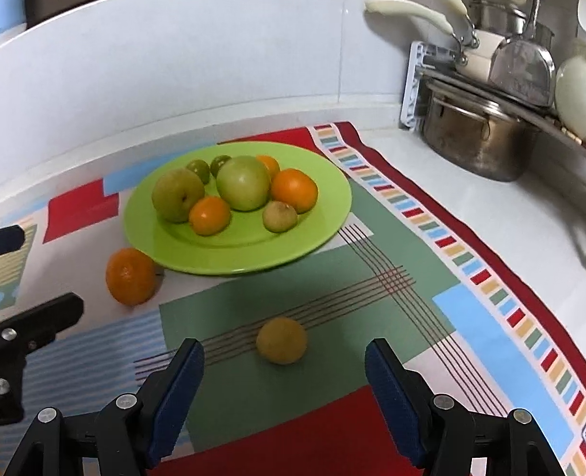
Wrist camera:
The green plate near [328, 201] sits 0.268 metres from the camera.
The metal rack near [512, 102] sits 0.276 metres from the camera.
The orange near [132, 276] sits 0.179 metres from the camera.
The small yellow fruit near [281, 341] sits 0.155 metres from the camera.
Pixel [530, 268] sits 0.231 metres from the camera.
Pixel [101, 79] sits 0.265 metres from the camera.
